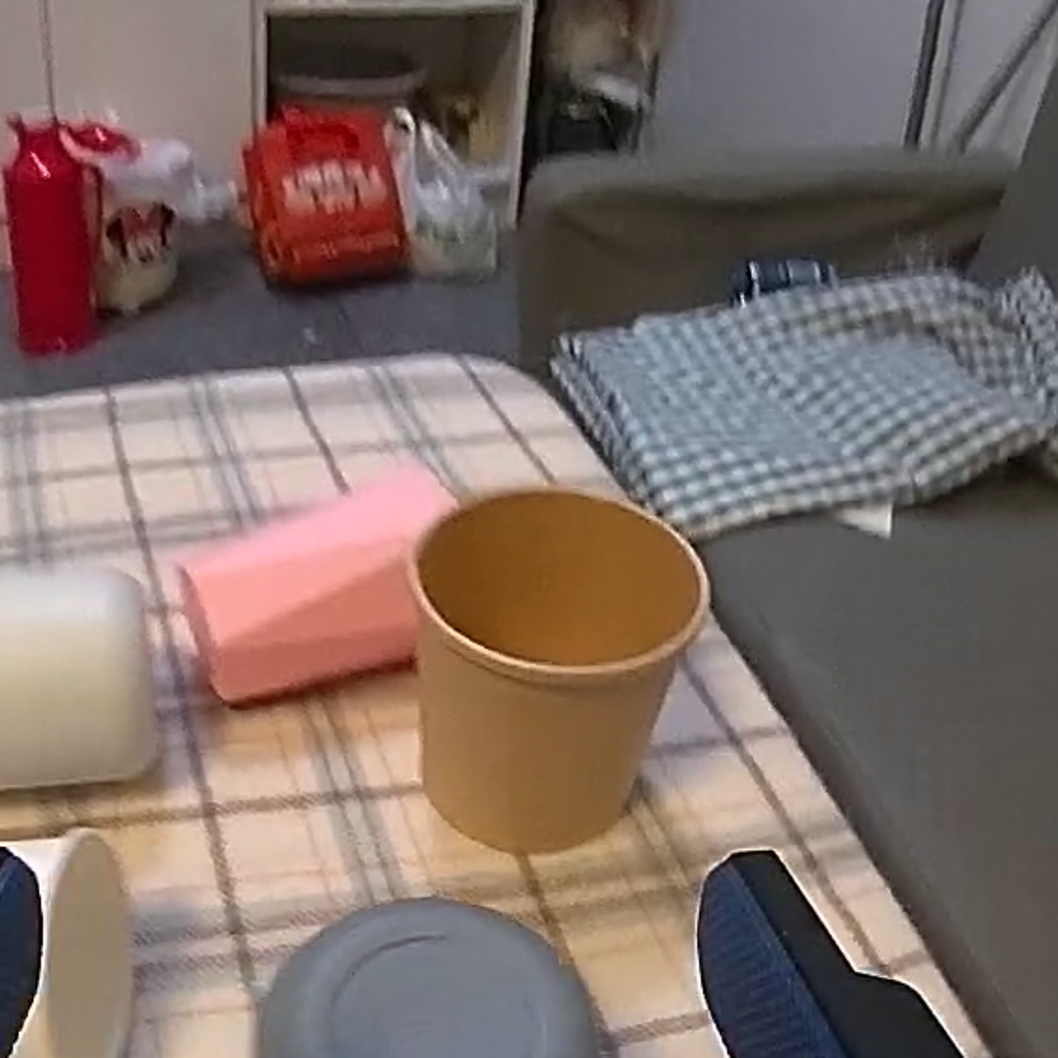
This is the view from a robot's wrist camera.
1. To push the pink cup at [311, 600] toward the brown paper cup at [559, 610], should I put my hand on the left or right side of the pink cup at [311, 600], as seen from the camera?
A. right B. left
B
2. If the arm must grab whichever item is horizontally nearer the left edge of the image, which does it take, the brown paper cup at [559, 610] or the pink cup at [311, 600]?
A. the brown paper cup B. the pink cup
B
